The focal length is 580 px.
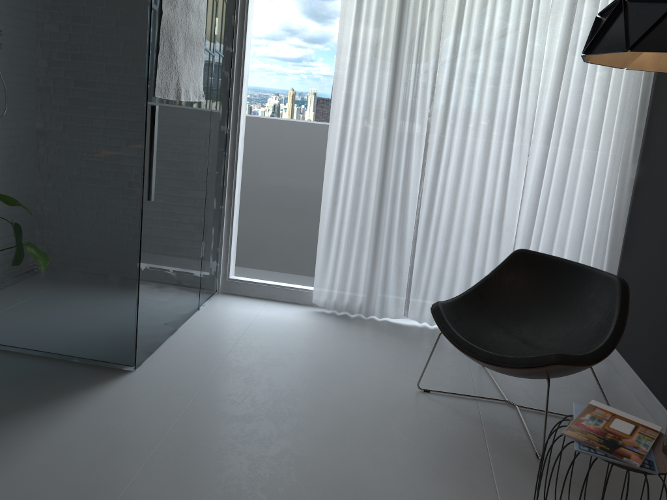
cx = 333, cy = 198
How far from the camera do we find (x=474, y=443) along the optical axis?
2.45 meters

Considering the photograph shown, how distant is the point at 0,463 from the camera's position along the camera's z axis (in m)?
2.03

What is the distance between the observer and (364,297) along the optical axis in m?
3.75

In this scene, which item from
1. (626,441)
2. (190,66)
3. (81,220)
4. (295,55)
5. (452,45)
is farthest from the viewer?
(295,55)

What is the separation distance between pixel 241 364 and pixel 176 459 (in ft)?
2.65

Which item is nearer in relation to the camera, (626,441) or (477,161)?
(626,441)

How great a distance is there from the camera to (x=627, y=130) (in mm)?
3371

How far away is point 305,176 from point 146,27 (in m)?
1.56

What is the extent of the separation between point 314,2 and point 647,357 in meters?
2.76

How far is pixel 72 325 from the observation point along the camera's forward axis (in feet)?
9.12

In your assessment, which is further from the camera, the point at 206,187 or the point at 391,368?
the point at 206,187

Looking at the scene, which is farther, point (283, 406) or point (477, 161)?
point (477, 161)

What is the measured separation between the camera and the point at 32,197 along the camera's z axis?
2.70 metres

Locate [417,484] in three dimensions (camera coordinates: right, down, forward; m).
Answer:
(0.31, 1.07, 2.15)

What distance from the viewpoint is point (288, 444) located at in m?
2.31

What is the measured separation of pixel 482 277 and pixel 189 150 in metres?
1.93

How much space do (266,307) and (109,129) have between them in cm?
165

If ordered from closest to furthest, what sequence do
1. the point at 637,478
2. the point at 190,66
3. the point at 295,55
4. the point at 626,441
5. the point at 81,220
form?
the point at 626,441, the point at 637,478, the point at 81,220, the point at 190,66, the point at 295,55

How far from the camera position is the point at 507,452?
2404 mm

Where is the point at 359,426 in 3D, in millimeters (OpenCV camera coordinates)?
(114, 986, 2494)

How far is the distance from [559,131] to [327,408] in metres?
2.07

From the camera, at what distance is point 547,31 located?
131 inches

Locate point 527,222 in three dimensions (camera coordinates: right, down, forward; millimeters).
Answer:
(1188, 149, 3527)
